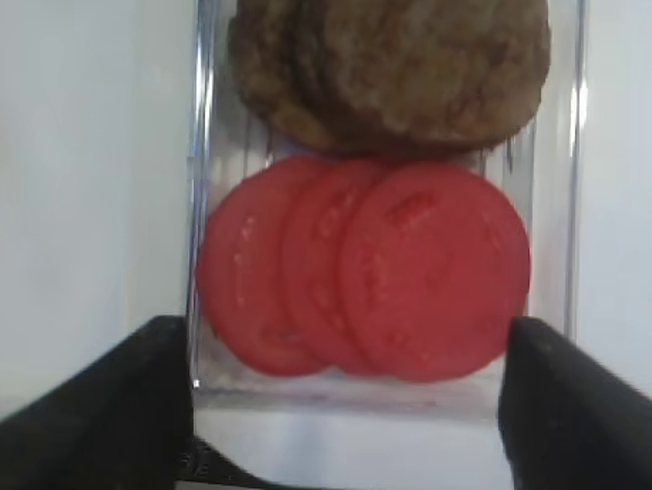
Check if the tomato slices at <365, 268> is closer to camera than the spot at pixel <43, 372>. yes
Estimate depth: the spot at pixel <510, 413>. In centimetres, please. ~11.6 cm
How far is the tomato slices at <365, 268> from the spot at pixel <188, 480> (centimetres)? ~12.0 cm
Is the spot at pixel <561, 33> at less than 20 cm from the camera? no
